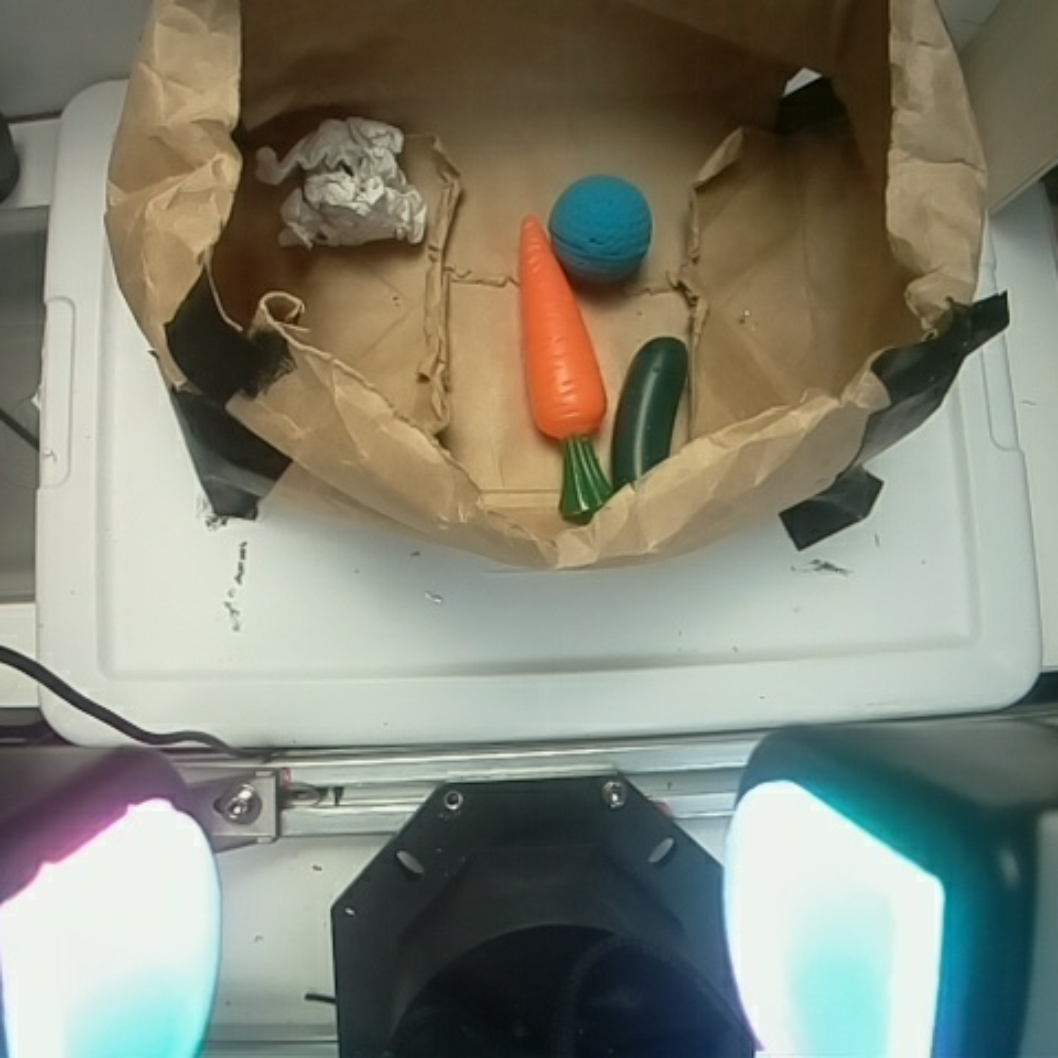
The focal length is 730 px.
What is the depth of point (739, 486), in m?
0.176
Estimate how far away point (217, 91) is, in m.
0.196
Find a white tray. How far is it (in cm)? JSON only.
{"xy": [545, 640], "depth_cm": 29.2}
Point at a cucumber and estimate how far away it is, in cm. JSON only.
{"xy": [649, 413], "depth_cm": 28.2}
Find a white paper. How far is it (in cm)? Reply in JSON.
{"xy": [342, 179], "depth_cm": 26.5}
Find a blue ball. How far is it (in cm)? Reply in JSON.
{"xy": [602, 225], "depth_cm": 27.4}
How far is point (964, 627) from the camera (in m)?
0.289
